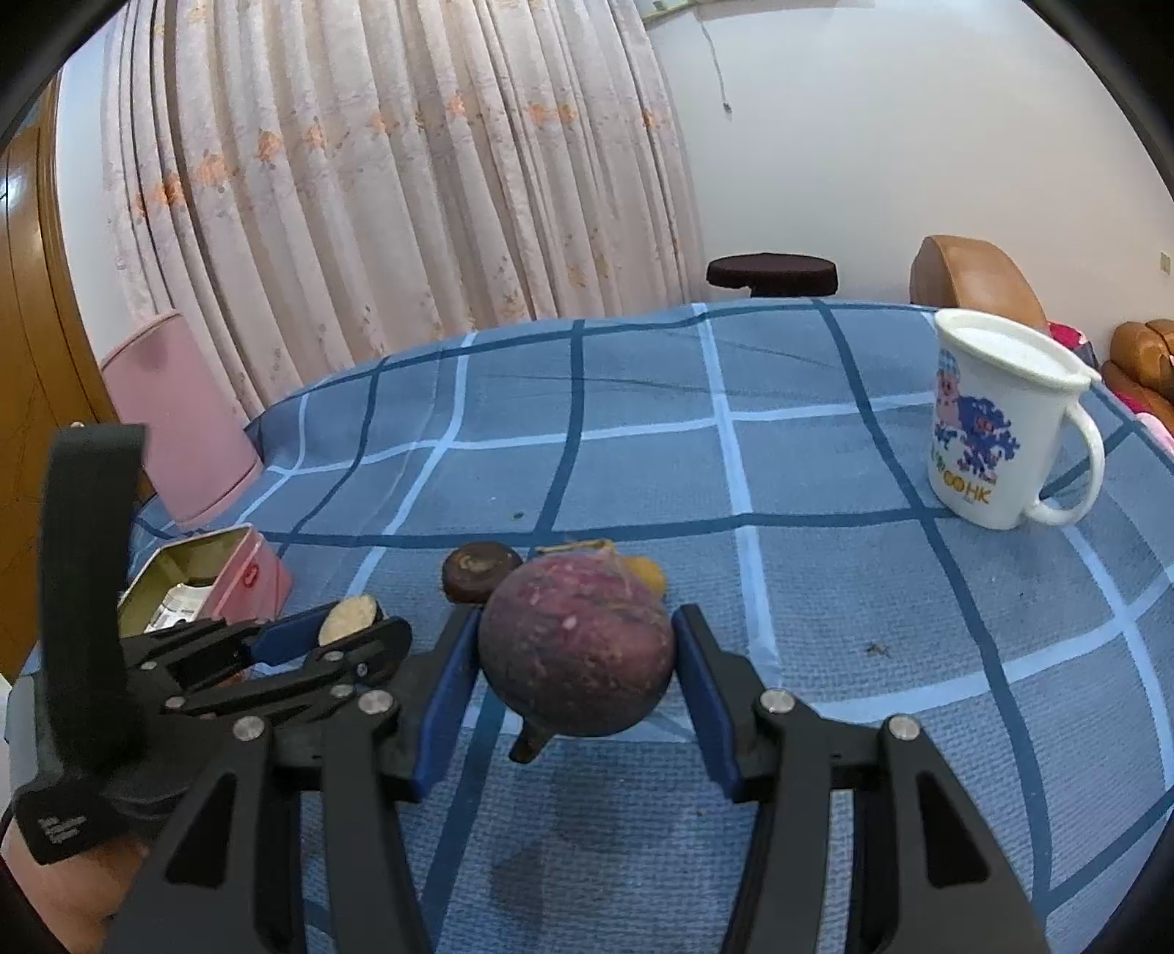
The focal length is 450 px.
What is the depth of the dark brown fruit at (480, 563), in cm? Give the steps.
Real size ≈ 3.5 cm
Opposite edges: (448, 598), (500, 544)
Apparent size = √((500 − 448)² + (598 − 544)²) = 75 px
Depth = focal length × real size / apparent size = 450 × 3.5 / 75 = 21.0 cm
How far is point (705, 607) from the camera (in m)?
0.18
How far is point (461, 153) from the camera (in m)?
1.02
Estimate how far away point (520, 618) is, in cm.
9.7
